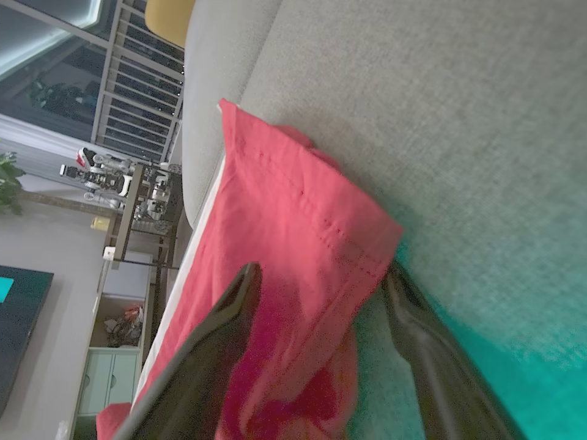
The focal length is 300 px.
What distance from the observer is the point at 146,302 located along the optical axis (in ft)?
7.74

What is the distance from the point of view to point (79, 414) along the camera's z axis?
1705 mm

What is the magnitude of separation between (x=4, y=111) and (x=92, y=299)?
209.3 centimetres

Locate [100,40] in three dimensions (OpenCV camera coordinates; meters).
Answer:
(-1.761, -1.648, 2.806)

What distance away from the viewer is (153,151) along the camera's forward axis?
3.57 meters

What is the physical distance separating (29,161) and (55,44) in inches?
43.53

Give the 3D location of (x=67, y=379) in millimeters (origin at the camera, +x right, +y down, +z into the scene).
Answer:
(-1465, 1035, 2009)

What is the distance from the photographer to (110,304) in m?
2.30

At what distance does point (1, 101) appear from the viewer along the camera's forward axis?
2888mm

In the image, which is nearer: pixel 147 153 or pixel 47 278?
pixel 47 278

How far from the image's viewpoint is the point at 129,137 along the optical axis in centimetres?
340.5

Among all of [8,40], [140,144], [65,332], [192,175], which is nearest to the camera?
[192,175]

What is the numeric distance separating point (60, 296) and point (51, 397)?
76.2cm

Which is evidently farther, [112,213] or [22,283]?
[112,213]

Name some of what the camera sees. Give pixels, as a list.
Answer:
- red hem (291, 201)

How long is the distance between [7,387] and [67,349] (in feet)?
1.29

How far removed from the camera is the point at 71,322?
2278 millimetres

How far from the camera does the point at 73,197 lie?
2.95 meters
